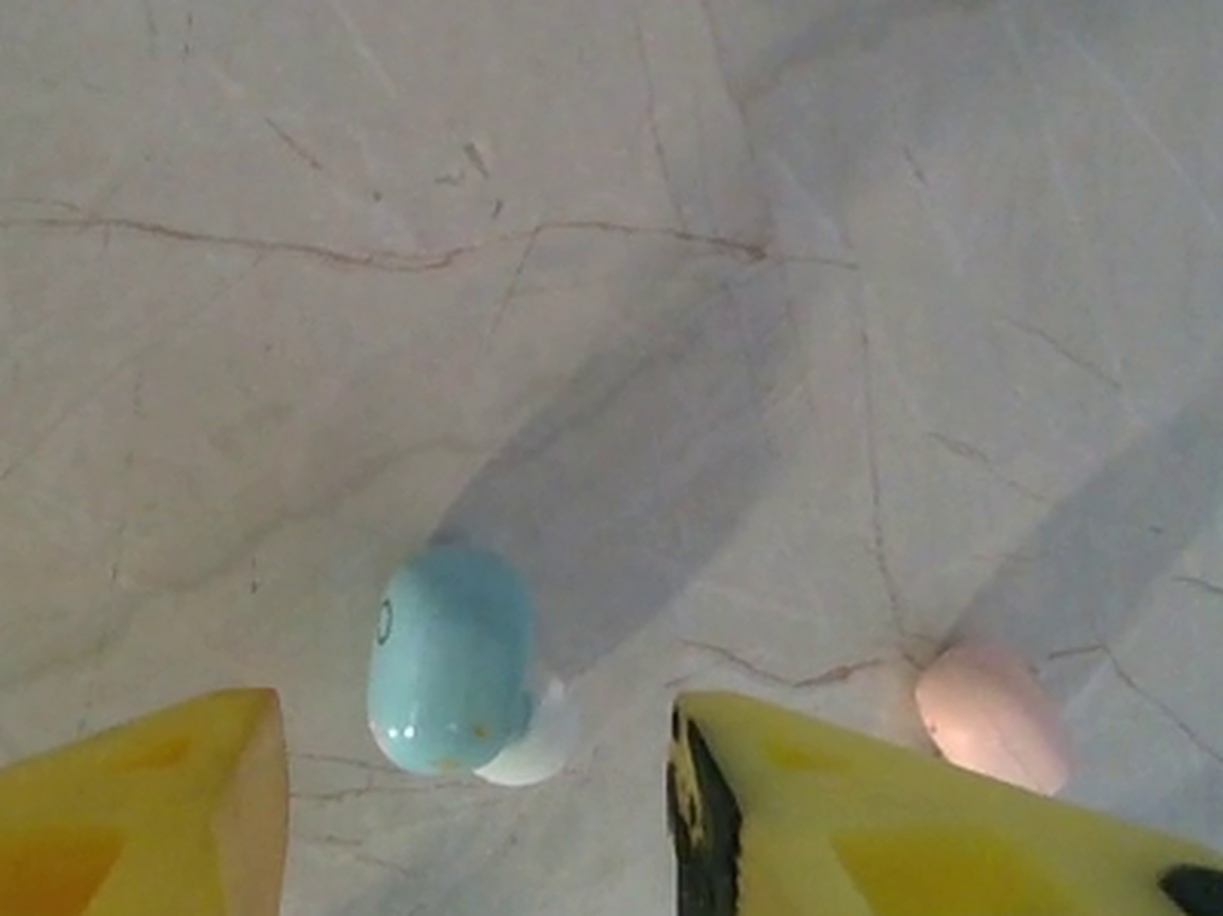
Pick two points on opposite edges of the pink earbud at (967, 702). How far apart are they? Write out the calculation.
Actual size ~ 1.7 cm
Endpoints: (918, 686), (1059, 733)
Apparent size = sqrt((1059 - 918)**2 + (733 - 686)**2) = 149 px
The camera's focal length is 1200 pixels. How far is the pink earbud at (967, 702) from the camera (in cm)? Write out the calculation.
Distance = focal length * actual size / apparent size = 1200 * 1.7 / 149 = 13.7 cm
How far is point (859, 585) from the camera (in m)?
0.143
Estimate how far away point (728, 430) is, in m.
0.132
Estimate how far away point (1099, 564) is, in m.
0.159
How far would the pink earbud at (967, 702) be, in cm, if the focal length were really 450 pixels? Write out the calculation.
Distance = focal length * actual size / apparent size = 450 * 1.7 / 149 = 5.1 cm
